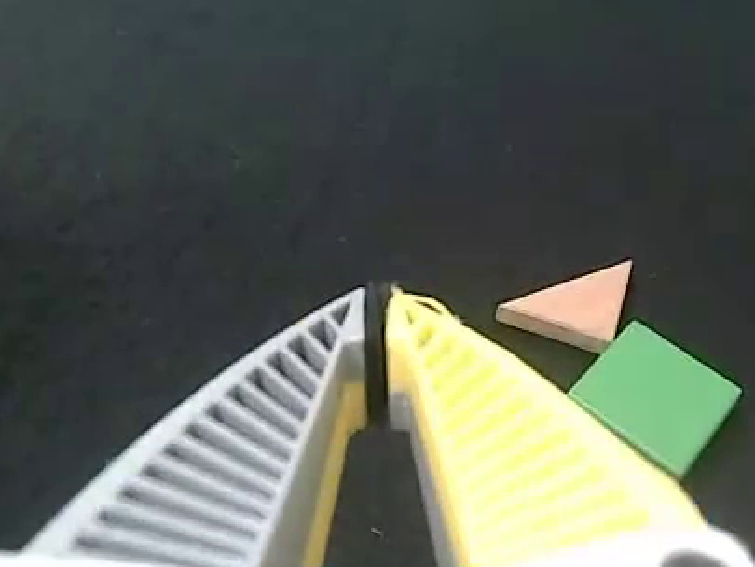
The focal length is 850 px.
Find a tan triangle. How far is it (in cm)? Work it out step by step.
Location: (576, 304)
Opposite edges: (561, 284), (583, 349)
Span in pixels = √((583 - 561)² + (349 - 284)²) = 69 px
Physical span ≈ 2.0 cm
Distance from the camera = focal length × physical span / span in pixels = 850 × 2.0 / 69 = 24.6 cm
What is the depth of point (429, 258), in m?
0.263
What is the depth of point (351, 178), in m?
0.287
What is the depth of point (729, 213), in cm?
28.2
